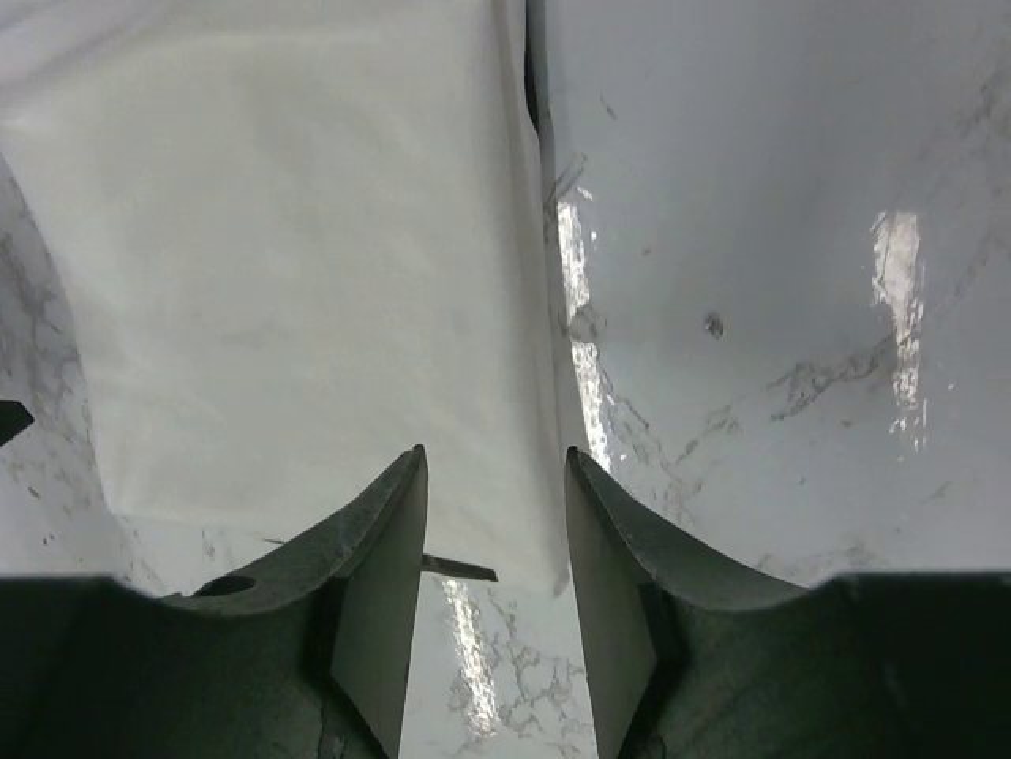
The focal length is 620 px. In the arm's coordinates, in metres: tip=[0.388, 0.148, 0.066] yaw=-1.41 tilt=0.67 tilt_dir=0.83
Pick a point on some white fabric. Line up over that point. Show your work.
White fabric: at (281, 193)
Where the gripper would land: (568, 394)
Gap right in the image ≈ -0.104 m
Gap up in the image ≈ 0.058 m
Image right, in the arm's axes = (cos(yaw), sin(yaw)) = (cos(-1.41), sin(-1.41)) = (0.160, -0.987)
Image up, in the arm's axes = (-sin(yaw), cos(yaw)) = (0.987, 0.160)
Move = gap right × image right + gap up × image up = -0.104 × (0.160, -0.987) + 0.058 × (0.987, 0.160) = (0.041, 0.112) m
Goal = tip + move = (0.388, 0.148) + (0.041, 0.112) = (0.429, 0.260) m
Length of the move = √(0.041² + 0.112²) = 0.119 m
Lined up before moving (within 0.02 m)? 0.119 ≥ 0.02, so no
